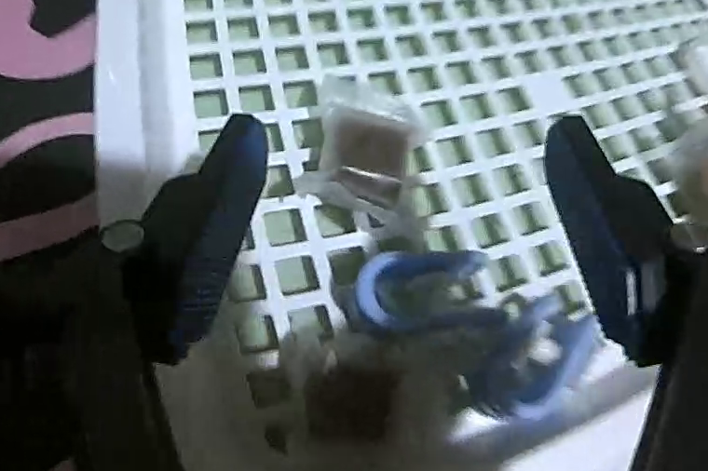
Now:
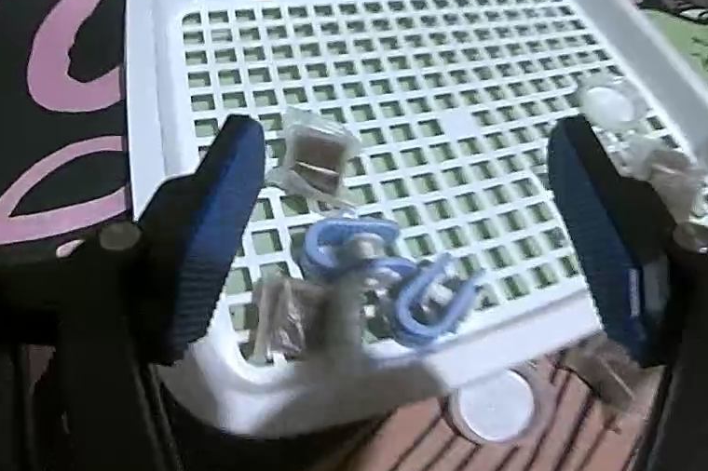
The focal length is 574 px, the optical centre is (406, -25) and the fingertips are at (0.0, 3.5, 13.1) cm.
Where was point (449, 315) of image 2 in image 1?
[556, 379]
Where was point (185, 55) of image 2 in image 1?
out of view
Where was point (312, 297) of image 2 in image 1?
[365, 365]
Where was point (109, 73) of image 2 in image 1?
[80, 24]
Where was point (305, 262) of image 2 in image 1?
[353, 310]
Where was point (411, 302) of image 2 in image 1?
[504, 366]
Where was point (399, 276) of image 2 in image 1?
[486, 332]
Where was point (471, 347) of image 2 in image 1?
[588, 431]
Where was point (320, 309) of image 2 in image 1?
[378, 383]
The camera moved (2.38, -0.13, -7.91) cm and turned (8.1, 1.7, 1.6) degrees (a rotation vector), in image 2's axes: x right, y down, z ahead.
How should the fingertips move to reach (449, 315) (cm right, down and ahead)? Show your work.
Same point in image 1: (556, 379)
Lens distortion: too large to triangulate
Estimated depth ≈ 18.3 cm
Right of the camera ≈ 1.6 cm
Down from the camera ≈ 12.4 cm
From the fingertips = (right, down, depth) - fingertips = (1.6, 12.4, 18.3) - (0.0, 3.5, 13.1) = (1.6, 8.9, 5.2) cm
Between the fingers? no
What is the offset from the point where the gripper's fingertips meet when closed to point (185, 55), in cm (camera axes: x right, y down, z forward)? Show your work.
Same point in image 1: out of view, so can't triangulate
Estimated depth ≈ 28.5 cm
Right of the camera ≈ -11.7 cm
Down from the camera ≈ 4.2 cm
From the fingertips = (right, down, depth) - fingertips = (-11.7, 4.2, 28.5) - (0.0, 3.5, 13.1) = (-11.7, 0.7, 15.4) cm
Between the fingers? no
